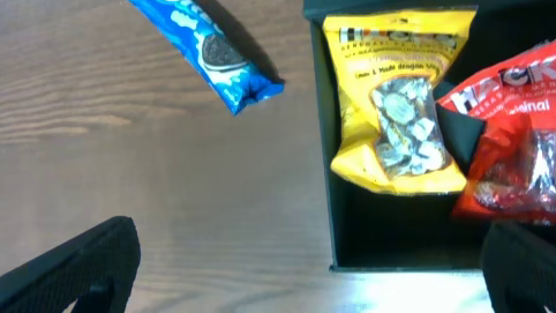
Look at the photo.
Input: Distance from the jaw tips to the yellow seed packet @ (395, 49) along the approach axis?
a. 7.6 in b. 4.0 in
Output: a
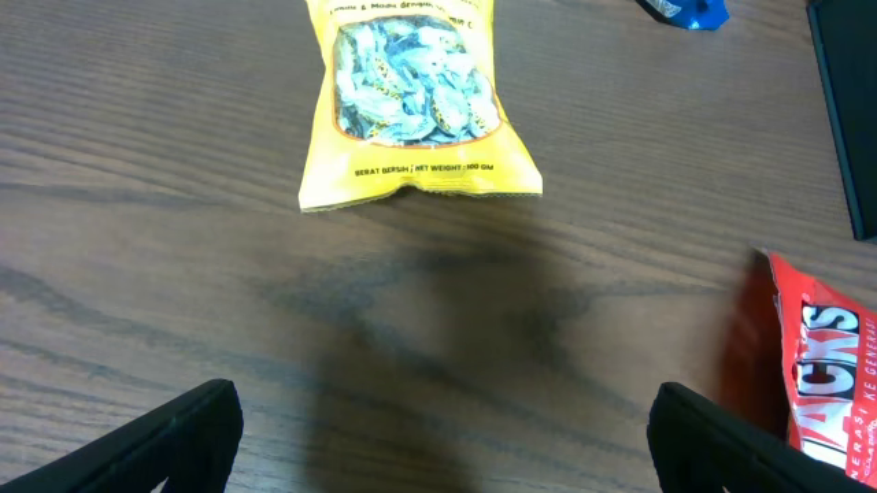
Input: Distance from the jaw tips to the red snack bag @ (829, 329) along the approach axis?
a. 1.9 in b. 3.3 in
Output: b
